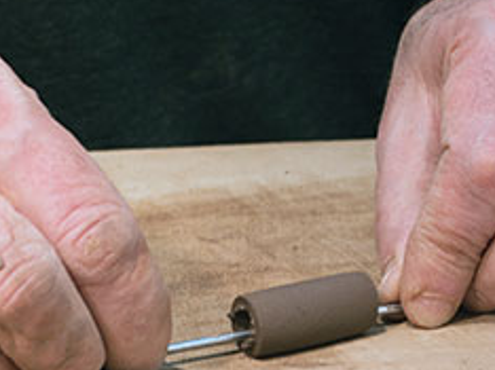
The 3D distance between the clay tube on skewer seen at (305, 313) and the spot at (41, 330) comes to 3 inches.
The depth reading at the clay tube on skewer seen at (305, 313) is 24 inches.
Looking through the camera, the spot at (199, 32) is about 34 inches away.
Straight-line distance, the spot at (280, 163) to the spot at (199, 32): 5 inches.
